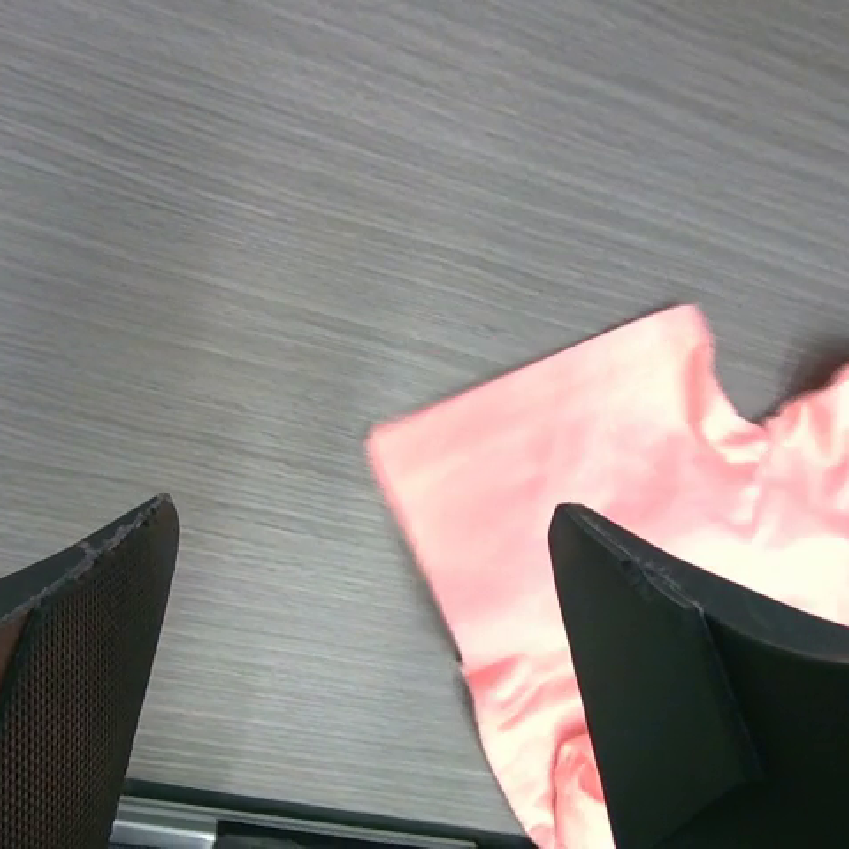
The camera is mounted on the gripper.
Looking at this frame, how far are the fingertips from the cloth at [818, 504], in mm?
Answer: 311 mm
